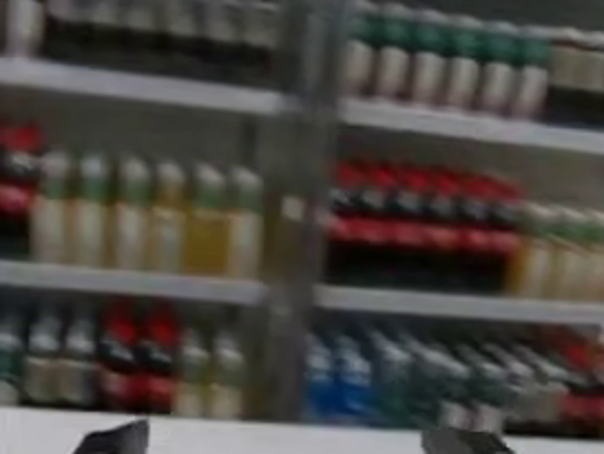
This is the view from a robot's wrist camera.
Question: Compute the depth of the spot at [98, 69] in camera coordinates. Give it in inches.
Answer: The camera is 52.2 inches from the spot at [98, 69].

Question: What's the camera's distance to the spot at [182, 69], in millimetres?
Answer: Its depth is about 1394 millimetres.

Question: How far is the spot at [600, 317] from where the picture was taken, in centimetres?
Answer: Approximately 158.5 centimetres.

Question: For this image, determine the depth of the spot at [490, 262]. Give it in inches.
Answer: It's roughly 61.5 inches from the lens.

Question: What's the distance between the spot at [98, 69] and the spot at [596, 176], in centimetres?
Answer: Around 130.0 centimetres.

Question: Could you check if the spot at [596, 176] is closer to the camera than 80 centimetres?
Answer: no

